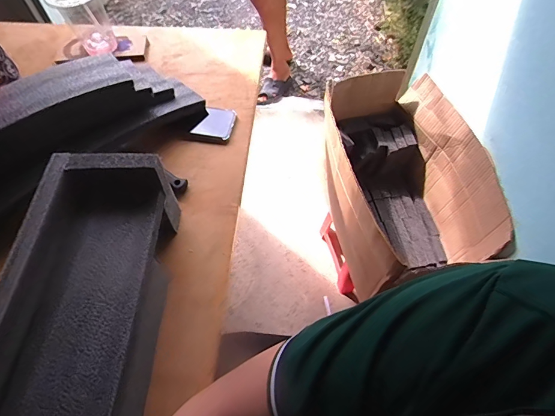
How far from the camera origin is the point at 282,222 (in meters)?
1.60

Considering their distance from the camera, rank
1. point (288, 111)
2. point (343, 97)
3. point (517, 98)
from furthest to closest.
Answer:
1. point (288, 111)
2. point (343, 97)
3. point (517, 98)

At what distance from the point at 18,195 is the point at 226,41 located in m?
0.56

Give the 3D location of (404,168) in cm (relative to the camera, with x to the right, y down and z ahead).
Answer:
(36.5, -11.5, 103.6)

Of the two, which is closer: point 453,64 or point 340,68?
point 453,64

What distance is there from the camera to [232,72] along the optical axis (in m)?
0.83

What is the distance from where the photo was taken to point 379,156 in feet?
3.39

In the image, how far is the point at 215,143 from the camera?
71.6cm

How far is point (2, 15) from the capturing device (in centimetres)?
125.0

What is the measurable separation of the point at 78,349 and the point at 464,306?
42.2cm

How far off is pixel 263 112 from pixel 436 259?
1166mm

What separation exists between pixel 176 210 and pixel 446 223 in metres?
0.72

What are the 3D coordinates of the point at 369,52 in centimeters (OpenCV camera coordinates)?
(56.8, -95.6, 221.8)

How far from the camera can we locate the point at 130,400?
43.6 centimetres

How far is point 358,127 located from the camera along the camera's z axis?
1011mm

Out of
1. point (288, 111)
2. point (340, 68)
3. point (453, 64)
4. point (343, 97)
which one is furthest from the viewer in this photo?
point (340, 68)

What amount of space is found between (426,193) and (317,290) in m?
0.54

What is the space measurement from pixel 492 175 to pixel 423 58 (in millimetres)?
675

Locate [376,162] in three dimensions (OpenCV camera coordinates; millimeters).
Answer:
(287, -133, 1039)

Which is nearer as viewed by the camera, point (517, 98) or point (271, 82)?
point (517, 98)

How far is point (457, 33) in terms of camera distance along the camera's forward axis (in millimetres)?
1074

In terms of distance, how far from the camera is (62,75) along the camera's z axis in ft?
2.07
